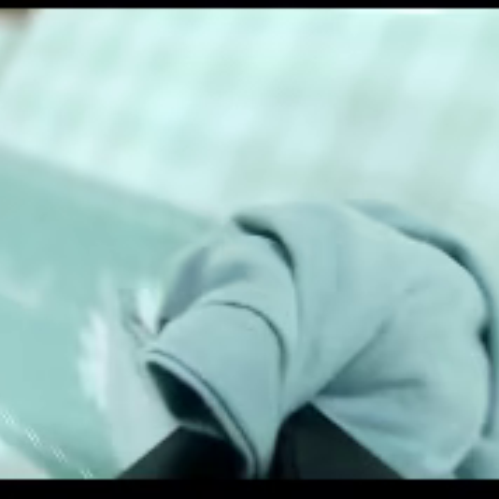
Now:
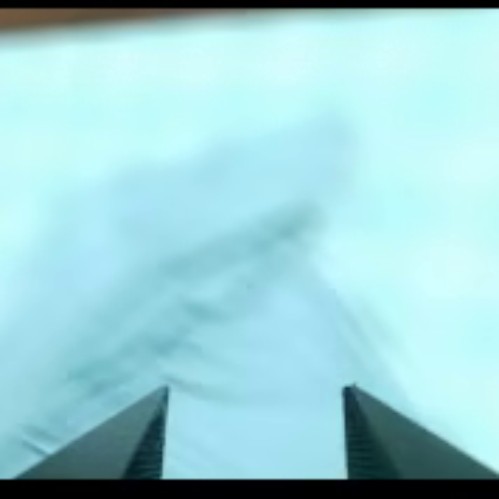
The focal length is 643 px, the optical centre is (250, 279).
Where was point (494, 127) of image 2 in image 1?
out of view
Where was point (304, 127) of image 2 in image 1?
out of view
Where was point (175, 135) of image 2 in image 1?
out of view
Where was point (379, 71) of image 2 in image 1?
out of view
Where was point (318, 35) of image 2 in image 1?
out of view
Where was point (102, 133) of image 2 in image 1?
out of view
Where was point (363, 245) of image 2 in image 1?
out of view
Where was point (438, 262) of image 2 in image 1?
out of view
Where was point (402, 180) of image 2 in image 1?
out of view
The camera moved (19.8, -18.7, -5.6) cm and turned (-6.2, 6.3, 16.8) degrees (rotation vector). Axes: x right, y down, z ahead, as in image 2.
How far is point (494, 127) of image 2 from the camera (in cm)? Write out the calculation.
Match in image 1: out of view, so can't triangulate
Estimated depth ~ 39.4 cm
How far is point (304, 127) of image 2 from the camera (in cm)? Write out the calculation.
Match in image 1: out of view, so can't triangulate
Estimated depth ~ 44.9 cm
